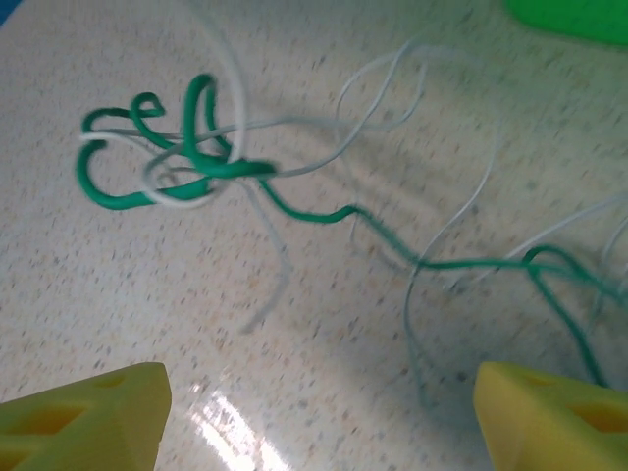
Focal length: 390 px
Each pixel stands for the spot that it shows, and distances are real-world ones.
Say how far the spot at pixel (512,71) is from the spot at pixel (14,259).
0.344 m.
How distant is the spot at pixel (399,46) from the spot at pixel (314,184)?
0.098 m.
please estimate depth for the spot at pixel (399,46)
0.223 m.
Under 0.4 m from the camera, the spot at pixel (220,282)? Return a boolean.
True
Roughly how far is the spot at pixel (220,282) from the spot at pixel (605,150) in the actual scene?
0.195 m.
Depth estimate for the spot at pixel (115,180), please.
0.267 m.
